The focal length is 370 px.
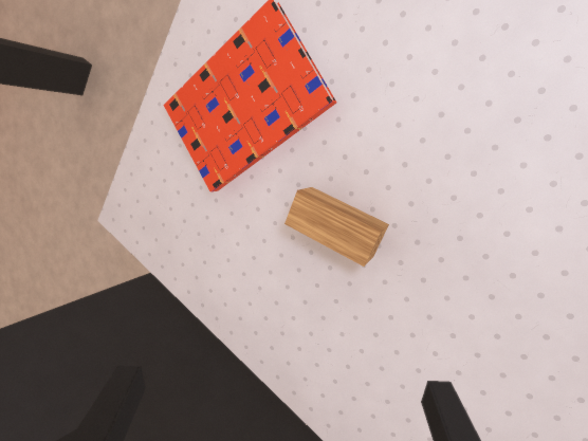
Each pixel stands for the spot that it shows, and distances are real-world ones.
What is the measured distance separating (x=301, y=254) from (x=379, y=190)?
134mm

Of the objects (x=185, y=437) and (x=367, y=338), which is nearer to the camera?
(x=367, y=338)

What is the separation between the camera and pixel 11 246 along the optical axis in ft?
7.347

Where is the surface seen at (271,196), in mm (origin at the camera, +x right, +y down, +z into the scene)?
(-31, -33, 505)

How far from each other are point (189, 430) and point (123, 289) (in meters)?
0.361

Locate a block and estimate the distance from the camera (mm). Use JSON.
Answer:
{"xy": [336, 224], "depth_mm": 423}

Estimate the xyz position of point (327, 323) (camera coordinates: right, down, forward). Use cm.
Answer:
(4.4, 13.7, 50.0)

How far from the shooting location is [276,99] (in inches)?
18.05

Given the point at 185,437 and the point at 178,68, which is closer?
the point at 178,68

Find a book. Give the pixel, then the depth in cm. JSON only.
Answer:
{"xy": [249, 97], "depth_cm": 47.4}

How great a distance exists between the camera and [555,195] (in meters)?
0.368

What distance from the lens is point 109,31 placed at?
1.626 meters

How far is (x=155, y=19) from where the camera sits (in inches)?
59.42

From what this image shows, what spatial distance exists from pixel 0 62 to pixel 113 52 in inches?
16.43

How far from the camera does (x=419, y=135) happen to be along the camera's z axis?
41.2 cm

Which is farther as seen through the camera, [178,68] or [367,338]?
[178,68]

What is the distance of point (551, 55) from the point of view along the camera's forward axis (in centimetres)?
35.1

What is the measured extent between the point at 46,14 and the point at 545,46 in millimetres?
2179

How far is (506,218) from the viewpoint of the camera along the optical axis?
15.33 inches
